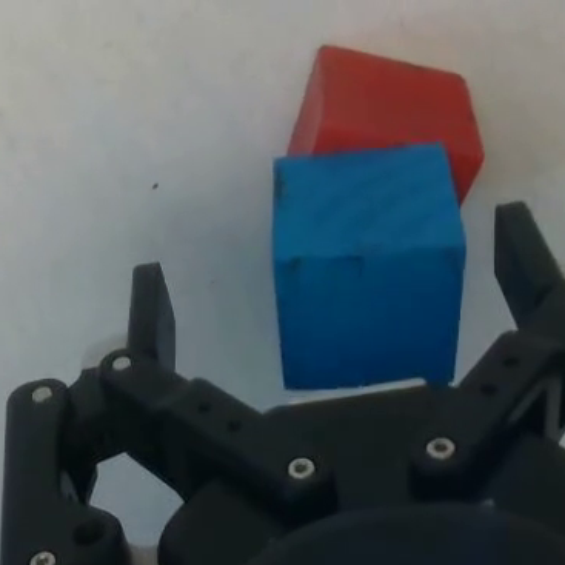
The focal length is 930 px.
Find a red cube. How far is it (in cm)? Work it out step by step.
Location: (365, 100)
Edges: (306, 96), (481, 143)
Apparent size = √((481 - 306)² + (143 - 96)²) = 181 px
Actual size ≈ 5.7 cm
Depth = focal length · actual size / apparent size = 930 · 5.7 / 181 = 29.3 cm
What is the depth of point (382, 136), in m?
0.267
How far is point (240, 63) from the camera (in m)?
0.306
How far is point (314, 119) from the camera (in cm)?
27.9
